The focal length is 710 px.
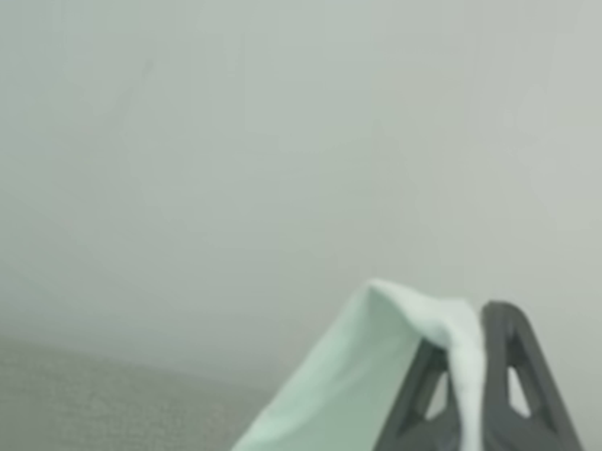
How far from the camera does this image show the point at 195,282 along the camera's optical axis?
568 mm

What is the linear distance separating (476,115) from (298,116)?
0.135m

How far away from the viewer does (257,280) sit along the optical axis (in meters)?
0.572

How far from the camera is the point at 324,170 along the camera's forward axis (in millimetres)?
547

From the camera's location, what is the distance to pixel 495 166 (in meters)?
0.554

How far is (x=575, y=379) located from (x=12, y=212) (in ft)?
1.608

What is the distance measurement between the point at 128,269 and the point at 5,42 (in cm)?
16.8

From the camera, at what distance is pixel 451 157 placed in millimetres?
550

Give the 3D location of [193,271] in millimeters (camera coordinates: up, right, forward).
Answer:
(-37, -79, 566)

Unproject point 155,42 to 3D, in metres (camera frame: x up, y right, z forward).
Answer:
(0.119, -0.091, 0.510)

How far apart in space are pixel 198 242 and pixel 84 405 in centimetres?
19.1

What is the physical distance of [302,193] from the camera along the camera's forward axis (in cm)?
55.1

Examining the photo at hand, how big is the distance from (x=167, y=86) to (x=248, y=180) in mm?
83

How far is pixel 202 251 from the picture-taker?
0.561 m

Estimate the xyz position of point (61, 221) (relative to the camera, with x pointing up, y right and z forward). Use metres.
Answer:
(0.001, -0.165, 0.546)

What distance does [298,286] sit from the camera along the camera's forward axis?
0.576 metres

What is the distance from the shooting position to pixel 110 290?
56.6cm
